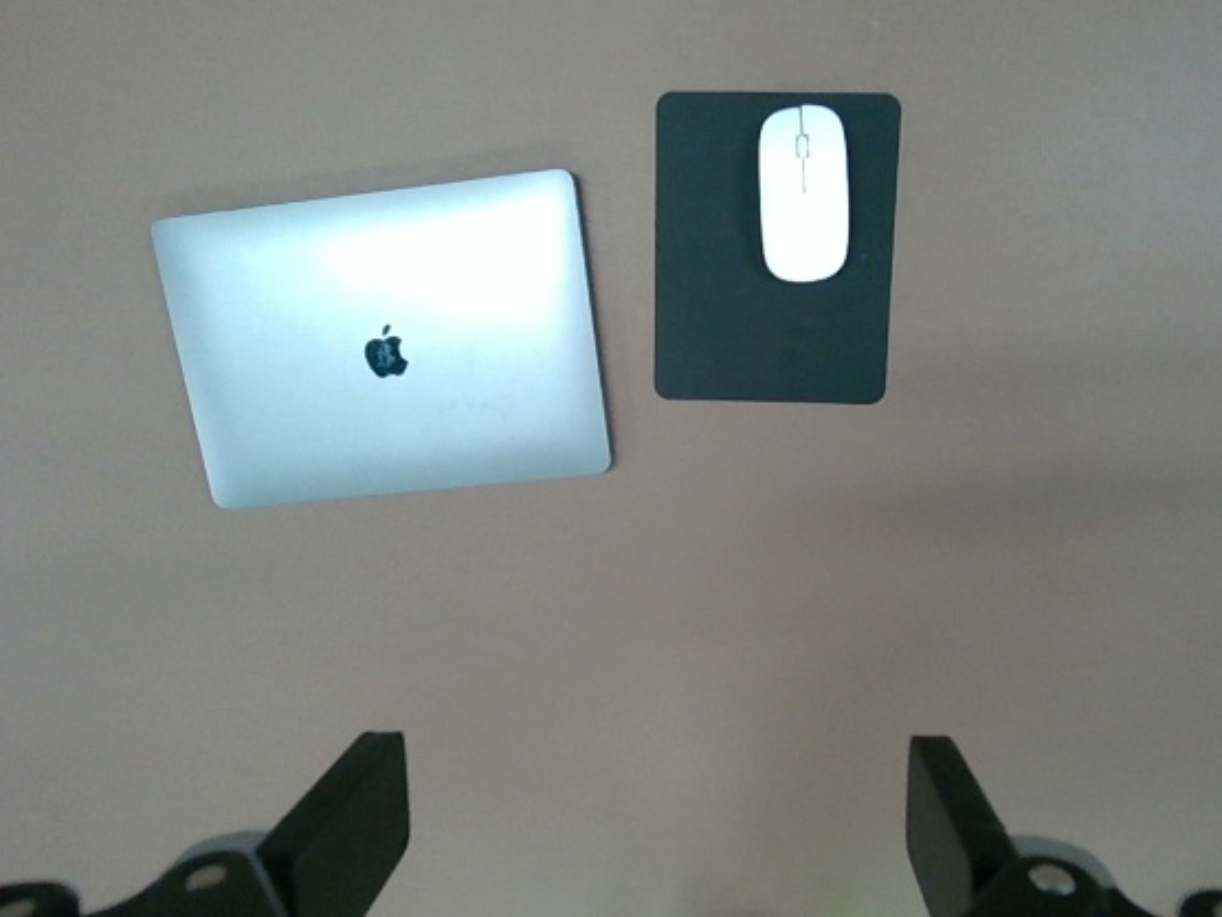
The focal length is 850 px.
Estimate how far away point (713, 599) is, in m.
0.644
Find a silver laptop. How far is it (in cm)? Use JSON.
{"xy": [383, 339], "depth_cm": 60.5}
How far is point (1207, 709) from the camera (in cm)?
64.7
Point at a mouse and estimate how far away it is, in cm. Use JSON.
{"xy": [803, 161], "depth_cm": 55.7}
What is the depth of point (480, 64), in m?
0.573
